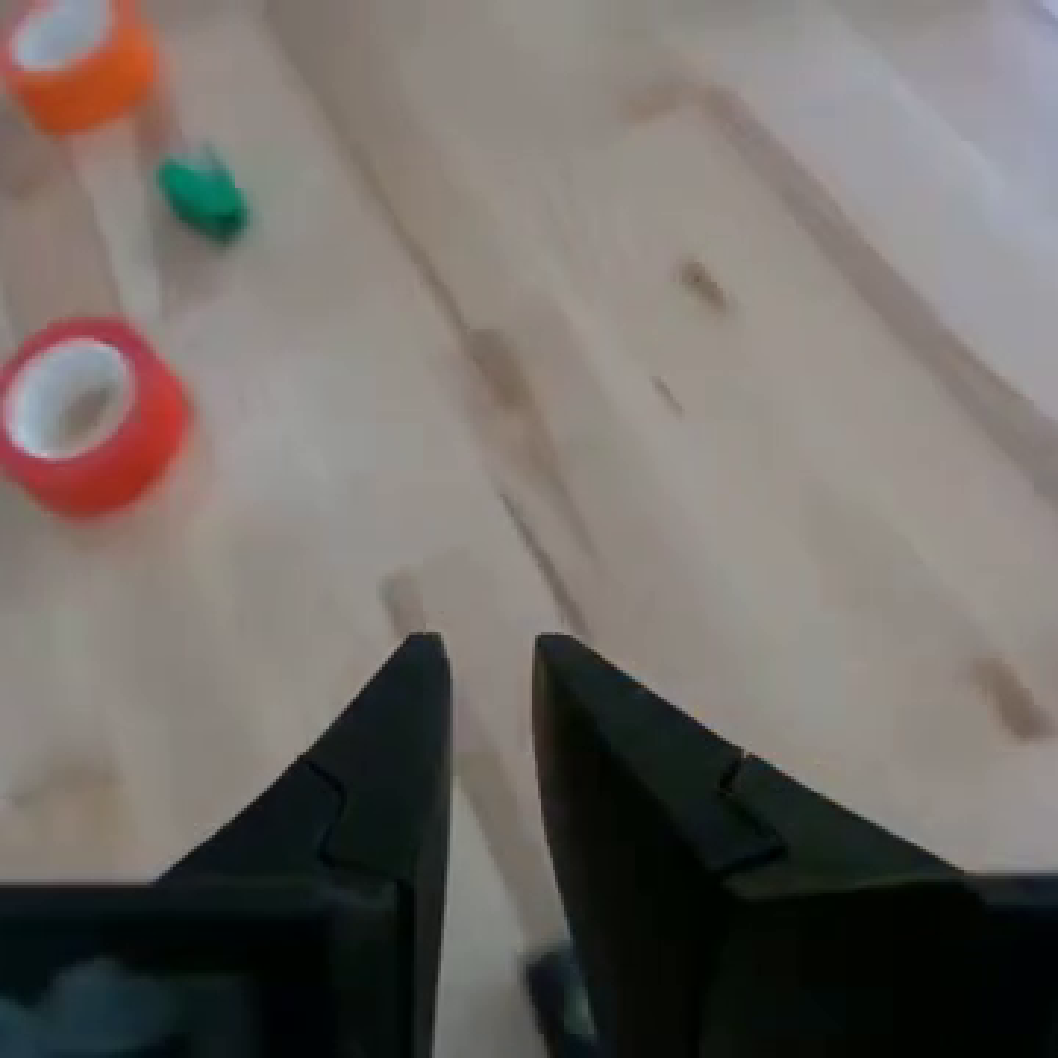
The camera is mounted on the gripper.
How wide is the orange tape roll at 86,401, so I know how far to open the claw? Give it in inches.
About 2.5 inches.
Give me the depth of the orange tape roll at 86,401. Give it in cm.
It's about 31.0 centimetres away.
